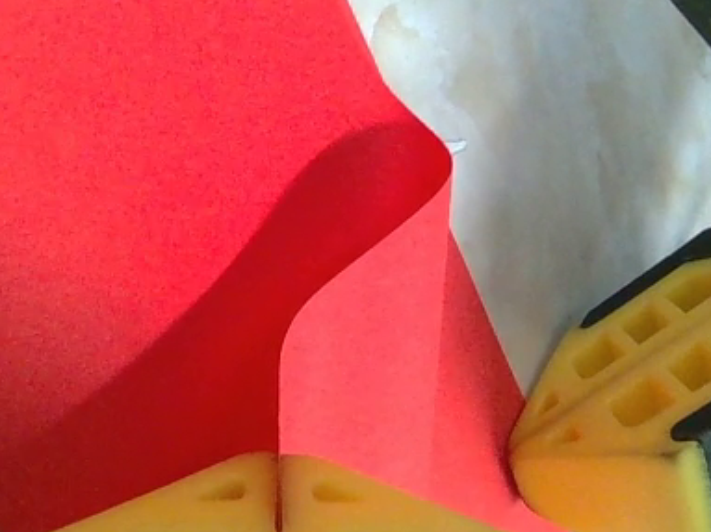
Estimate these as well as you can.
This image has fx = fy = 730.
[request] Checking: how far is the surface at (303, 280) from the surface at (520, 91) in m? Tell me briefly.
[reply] ~0.088 metres
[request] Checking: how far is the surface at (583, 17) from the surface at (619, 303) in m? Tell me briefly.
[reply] ~0.086 metres
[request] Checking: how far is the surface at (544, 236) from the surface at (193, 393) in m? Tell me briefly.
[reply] ~0.107 metres
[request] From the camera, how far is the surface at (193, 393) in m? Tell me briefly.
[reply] Close to 0.102 metres.
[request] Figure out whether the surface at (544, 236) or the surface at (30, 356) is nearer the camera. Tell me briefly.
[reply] Should be the surface at (30, 356).
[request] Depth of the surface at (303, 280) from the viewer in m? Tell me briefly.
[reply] About 0.118 metres from the camera.
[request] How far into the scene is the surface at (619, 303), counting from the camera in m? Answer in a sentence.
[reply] It's about 0.171 metres away.
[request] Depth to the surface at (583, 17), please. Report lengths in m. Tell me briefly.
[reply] 0.208 metres or so.
